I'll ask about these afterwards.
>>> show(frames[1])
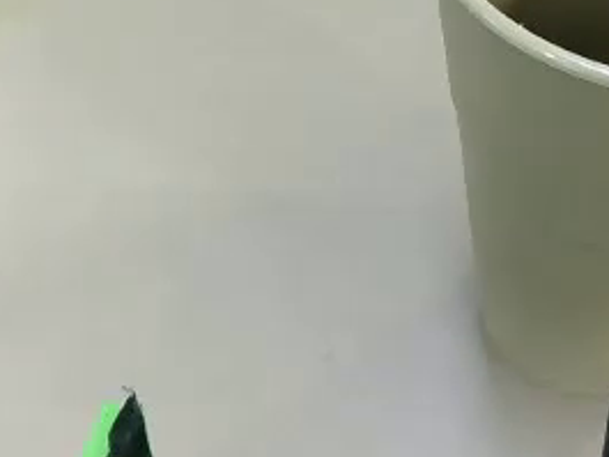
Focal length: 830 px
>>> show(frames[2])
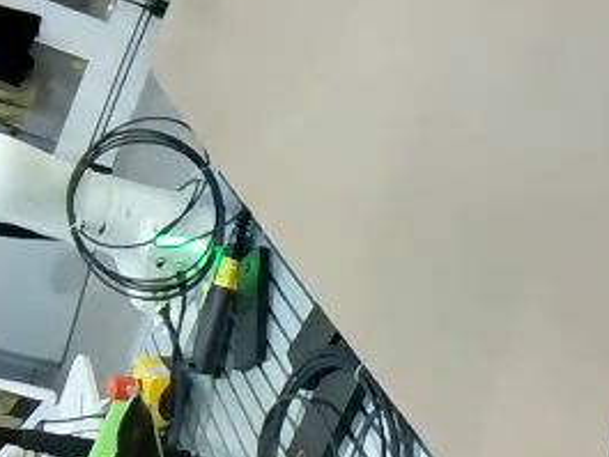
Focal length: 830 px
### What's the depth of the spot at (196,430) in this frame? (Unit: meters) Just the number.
1.11

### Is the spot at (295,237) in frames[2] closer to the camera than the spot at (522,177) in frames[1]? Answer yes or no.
no

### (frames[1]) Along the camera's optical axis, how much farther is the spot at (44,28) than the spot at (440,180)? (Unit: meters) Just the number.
0.08

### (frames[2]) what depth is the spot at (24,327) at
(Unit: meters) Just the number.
4.83

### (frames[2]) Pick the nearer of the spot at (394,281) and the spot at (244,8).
spot at (394,281)

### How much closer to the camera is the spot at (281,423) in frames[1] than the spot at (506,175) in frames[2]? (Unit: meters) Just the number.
0.21

